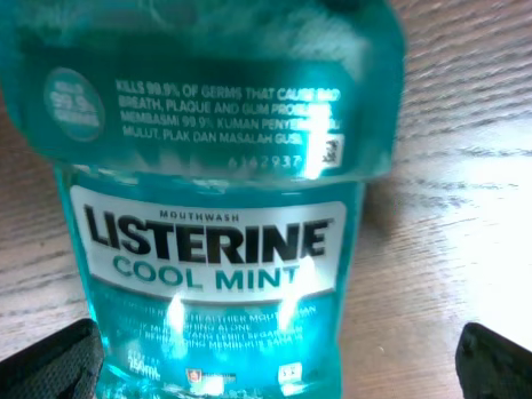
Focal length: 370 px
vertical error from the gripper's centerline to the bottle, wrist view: Up: 5.9 centimeters.
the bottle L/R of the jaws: Left.
